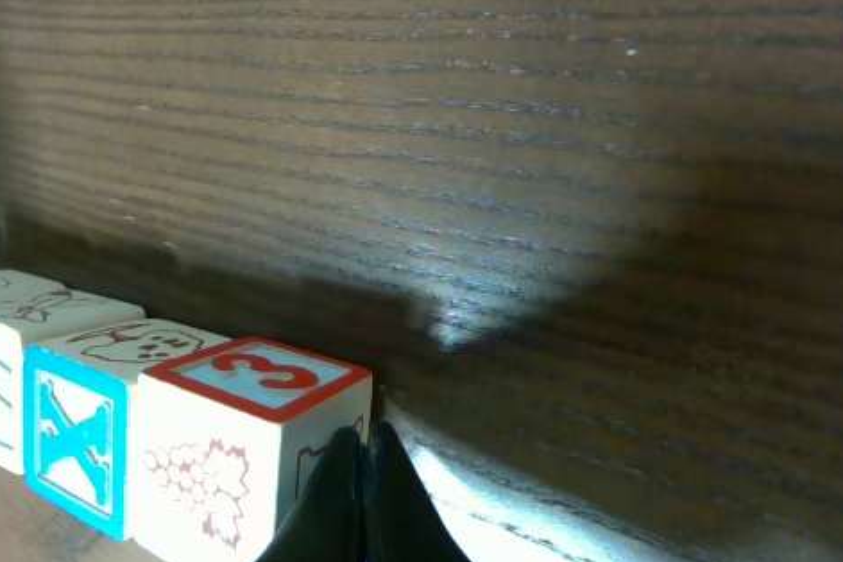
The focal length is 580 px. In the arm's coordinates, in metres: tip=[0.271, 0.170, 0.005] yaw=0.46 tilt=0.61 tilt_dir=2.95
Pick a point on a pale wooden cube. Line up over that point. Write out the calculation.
Pale wooden cube: pixel (242, 407)
Where the gripper would land: (345, 473)
Gap right in the picture ≈ -0.009 m
Gap up in the picture ≈ 0.015 m
Picture right, in the arm's axes = (cos(yaw), sin(yaw)) = (cos(0.46), sin(0.46)) = (0.896, 0.444)
Picture up, in the arm's axes = (-sin(yaw), cos(yaw)) = (-0.444, 0.896)
Move = gap right × picture right + gap up × picture up = -0.009 × (0.896, 0.444) + 0.015 × (-0.444, 0.896) = (-0.015, 0.009) m
New position = tip + move = (0.271, 0.170) + (-0.015, 0.009) = (0.256, 0.179) m
Distance to move = √((-0.015)² + 0.009²) = 0.017 m
Lined up before the move (within 0.02 m)? 0.017 < 0.02, so yes
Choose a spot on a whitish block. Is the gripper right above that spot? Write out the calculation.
Whitish block: pixel (88, 364)
Where the gripper would land: (345, 473)
Gap right in the picture ≈ -0.042 m
Gap up in the picture ≈ 0.016 m
Picture right, in the arm's axes = (cos(yaw), sin(yaw)) = (cos(0.46), sin(0.46)) = (0.896, 0.444)
Picture up, in the arm's axes = (-sin(yaw), cos(yaw)) = (-0.444, 0.896)
Move = gap right × picture right + gap up × picture up = -0.042 × (0.896, 0.444) + 0.016 × (-0.444, 0.896) = (-0.045, -0.004) m
New position = tip + move = (0.271, 0.170) + (-0.045, -0.004) = (0.226, 0.166) m
Distance to move = √((-0.045)² + (-0.004)²) = 0.045 m
Lined up (within 0.02 m)? 0.045 ≥ 0.02, so no
